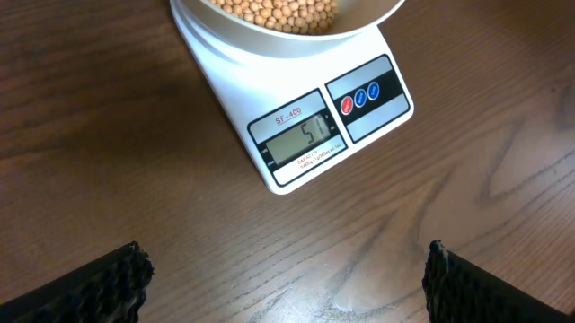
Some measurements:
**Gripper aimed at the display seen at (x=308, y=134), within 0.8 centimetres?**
No

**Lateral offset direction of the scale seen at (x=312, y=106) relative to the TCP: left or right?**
Right

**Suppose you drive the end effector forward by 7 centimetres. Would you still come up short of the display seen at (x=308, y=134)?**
Yes

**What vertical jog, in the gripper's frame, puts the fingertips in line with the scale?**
Up by 1.0 centimetres

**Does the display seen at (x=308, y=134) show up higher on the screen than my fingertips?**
Yes

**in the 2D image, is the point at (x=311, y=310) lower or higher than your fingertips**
Lower

